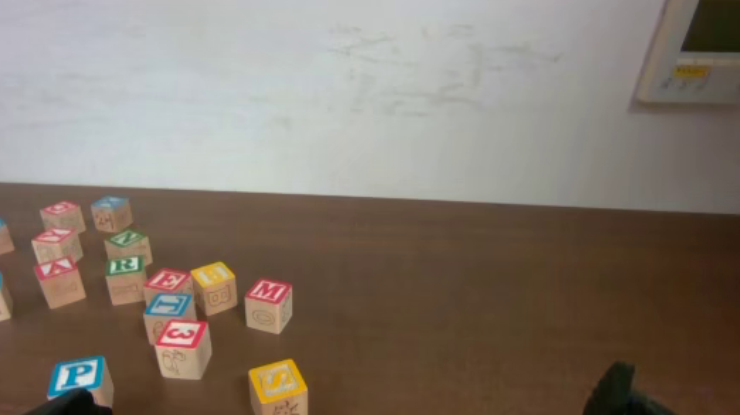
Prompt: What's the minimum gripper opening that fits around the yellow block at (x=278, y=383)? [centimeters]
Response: The estimated width of the yellow block at (x=278, y=383) is 2.9 cm.

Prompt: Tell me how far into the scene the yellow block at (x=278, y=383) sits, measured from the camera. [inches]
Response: Measured from the camera, the yellow block at (x=278, y=383) is 11.4 in away.

